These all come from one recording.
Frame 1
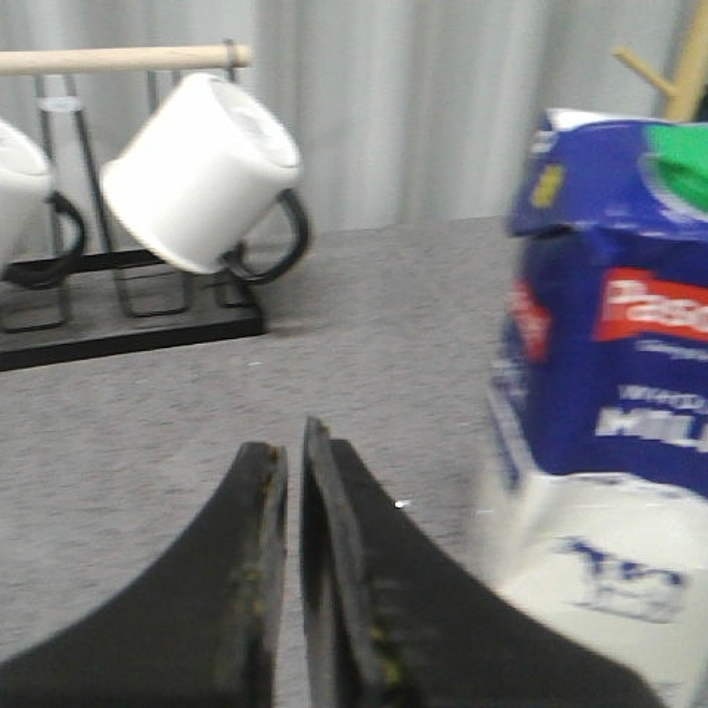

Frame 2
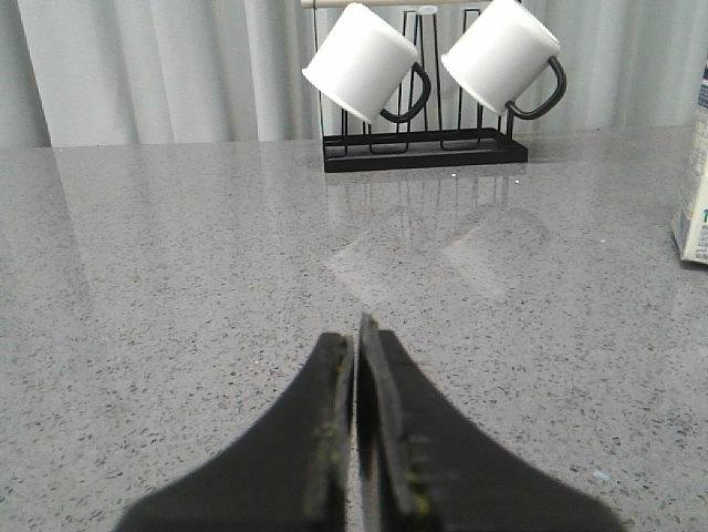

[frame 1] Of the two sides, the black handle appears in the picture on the left.
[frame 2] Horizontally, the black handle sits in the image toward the right.
